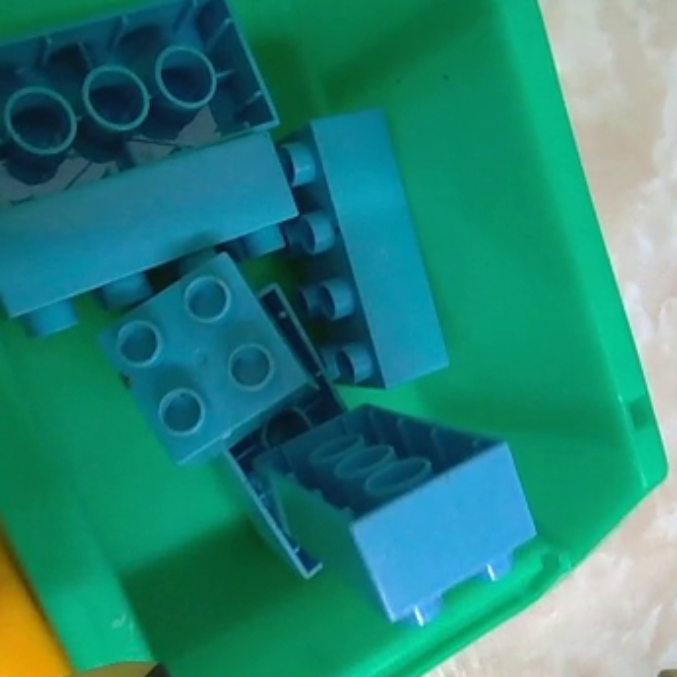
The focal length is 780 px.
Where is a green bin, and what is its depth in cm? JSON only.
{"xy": [144, 557], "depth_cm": 18.9}
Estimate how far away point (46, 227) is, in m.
0.146
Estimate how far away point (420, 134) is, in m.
0.174
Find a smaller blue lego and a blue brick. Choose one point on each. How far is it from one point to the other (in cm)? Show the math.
Smaller blue lego: at (209, 367), depth ≈ 15.3 cm
Blue brick: at (363, 268), depth ≈ 18.0 cm
Offset across the image ≈ 3.8 cm
Depth offset = 18.0 − 15.3 = 2.7 cm
Total distance = √(offset across the image² + depth offset²) = √(3.8² + 2.7²) = 4.7 cm
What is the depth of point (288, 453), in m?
0.165
